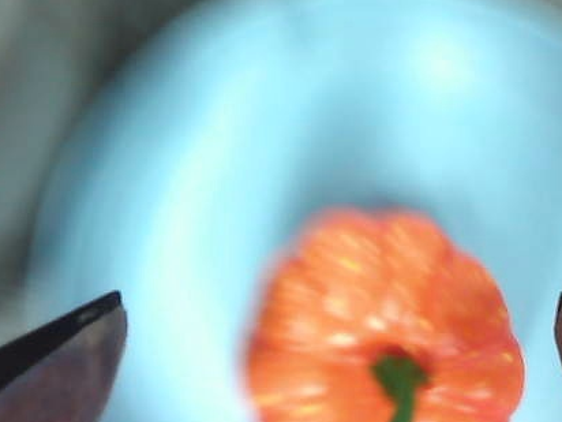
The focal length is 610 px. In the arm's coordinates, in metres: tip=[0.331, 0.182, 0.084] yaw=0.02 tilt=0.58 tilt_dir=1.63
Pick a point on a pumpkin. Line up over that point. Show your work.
Pumpkin: at (375, 343)
Spot straight below the gripper: (344, 309)
Error right in the image ≈ 0.008 m
Error up in the image ≈ -0.008 m
Image right, in the arm's axes = (cos(yaw), sin(yaw)) = (cos(0.02), sin(0.02)) = (1.000, 0.020)
Image up, in the arm's axes = (-sin(yaw), cos(yaw)) = (-0.020, 1.000)
Move = error right × image right + error up × image up = 0.008 × (1.000, 0.020) + (-0.008) × (-0.020, 1.000) = (0.008, -0.008) m
New position = tip + move = (0.331, 0.182) + (0.008, -0.008) = (0.339, 0.174) m
Length of the move = √(0.008² + (-0.008)²) = 0.011 m
Lined up before the move (within 0.02 m)? 0.011 < 0.02, so yes
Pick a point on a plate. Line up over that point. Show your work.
Plate: at (375, 97)
Spot straight below the gripper: (344, 309)
Error right in the image ≈ 0.009 m
Error up in the image ≈ 0.073 m
Image right, in the arm's axes = (cos(yaw), sin(yaw)) = (cos(0.02), sin(0.02)) = (1.000, 0.020)
Image up, in the arm's axes = (-sin(yaw), cos(yaw)) = (-0.020, 1.000)
Move = error right × image right + error up × image up = 0.009 × (1.000, 0.020) + 0.073 × (-0.020, 1.000) = (0.008, 0.073) m
New position = tip + move = (0.331, 0.182) + (0.008, 0.073) = (0.339, 0.255) m
Length of the move = √(0.008² + 0.073²) = 0.073 m
Lined up before the move (within 0.02 m)? 0.073 ≥ 0.02, so no
